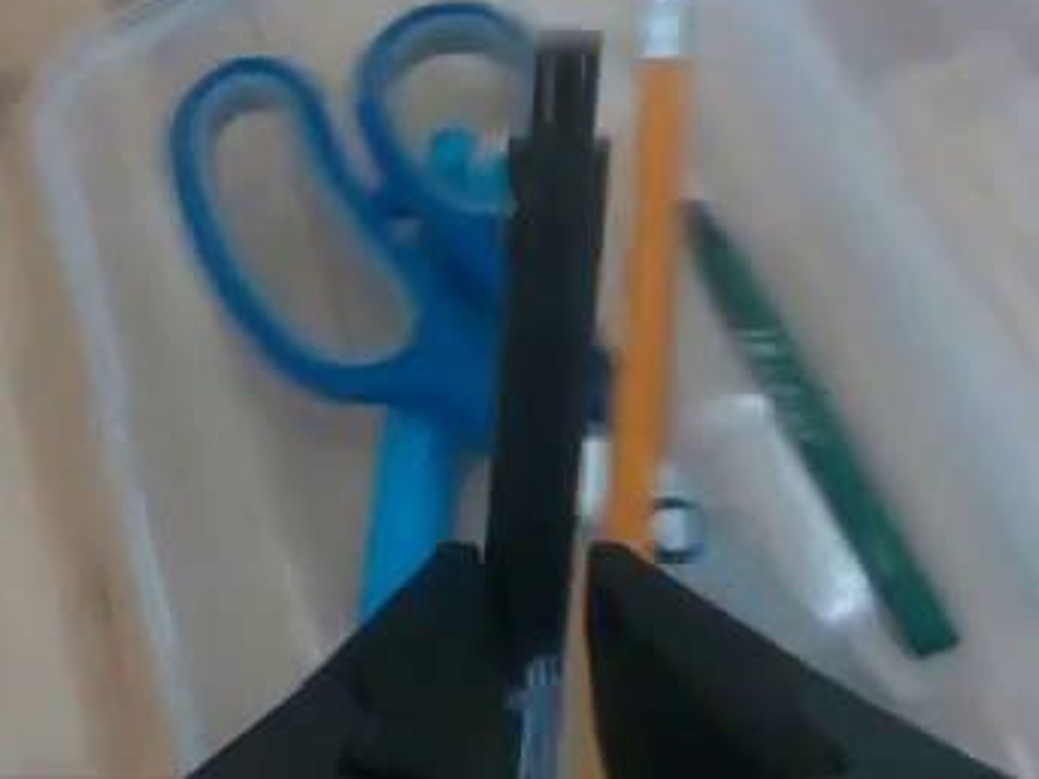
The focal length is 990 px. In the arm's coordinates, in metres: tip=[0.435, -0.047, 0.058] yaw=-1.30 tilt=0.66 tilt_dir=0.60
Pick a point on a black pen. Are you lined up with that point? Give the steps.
Black pen: at (534, 316)
Where the gripper would land if it went straight down: (536, 584)
Offset right in the image ≈ 0.004 m
Offset up in the image ≈ 0.024 m
Image right, in the arm's axes = (cos(yaw), sin(yaw)) = (cos(-1.30), sin(-1.30)) = (0.267, -0.964)
Image up, in the arm's axes = (-sin(yaw), cos(yaw)) = (0.964, 0.267)
Move = offset right × image right + offset up × image up = 0.004 × (0.267, -0.964) + 0.024 × (0.964, 0.267) = (0.024, 0.003) m
New position = tip + move = (0.435, -0.047) + (0.024, 0.003) = (0.459, -0.044) m
Distance to move = √(0.024² + 0.003²) = 0.024 m
Lined up (within 0.02 m)? 0.024 ≥ 0.02, so no
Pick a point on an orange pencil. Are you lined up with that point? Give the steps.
Orange pencil: at (649, 259)
Where the gripper would land if it went straight down: (536, 584)
Offset right in the image ≈ 0.013 m
Offset up in the image ≈ 0.060 m
Image right, in the arm's axes = (cos(yaw), sin(yaw)) = (cos(-1.30), sin(-1.30)) = (0.267, -0.964)
Image up, in the arm's axes = (-sin(yaw), cos(yaw)) = (0.964, 0.267)
Move = offset right × image right + offset up × image up = 0.013 × (0.267, -0.964) + 0.060 × (0.964, 0.267) = (0.061, 0.003) m
New position = tip + move = (0.435, -0.047) + (0.061, 0.003) = (0.496, -0.044) m
Distance to move = √(0.061² + 0.003²) = 0.061 m
Lined up (within 0.02 m)? 0.061 ≥ 0.02, so no
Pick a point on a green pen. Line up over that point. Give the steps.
Green pen: at (825, 474)
Where the gripper would land if it went straight down: (536, 584)
Offset right in the image ≈ 0.041 m
Offset up in the image ≈ 0.024 m
Image right, in the arm's axes = (cos(yaw), sin(yaw)) = (cos(-1.30), sin(-1.30)) = (0.267, -0.964)
Image up, in the arm's axes = (-sin(yaw), cos(yaw)) = (0.964, 0.267)
Move = offset right × image right + offset up × image up = 0.041 × (0.267, -0.964) + 0.024 × (0.964, 0.267) = (0.034, -0.033) m
New position = tip + move = (0.435, -0.047) + (0.034, -0.033) = (0.469, -0.080) m
Distance to move = √(0.034² + (-0.033)²) = 0.047 m
Lined up already (within 0.02 m)? 0.047 ≥ 0.02, so no
